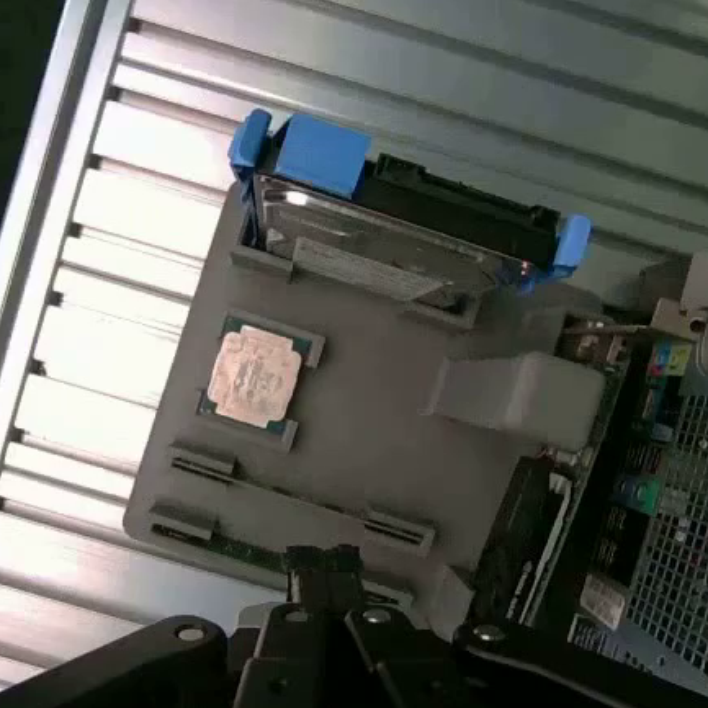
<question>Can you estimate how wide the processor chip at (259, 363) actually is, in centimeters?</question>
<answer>About 4.3 centimeters</answer>
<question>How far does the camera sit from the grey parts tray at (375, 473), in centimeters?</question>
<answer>About 34.9 centimeters</answer>
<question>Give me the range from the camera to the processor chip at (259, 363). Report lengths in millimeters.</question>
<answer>About 336 millimeters</answer>
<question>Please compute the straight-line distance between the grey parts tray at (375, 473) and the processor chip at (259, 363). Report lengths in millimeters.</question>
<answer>About 87 millimeters</answer>
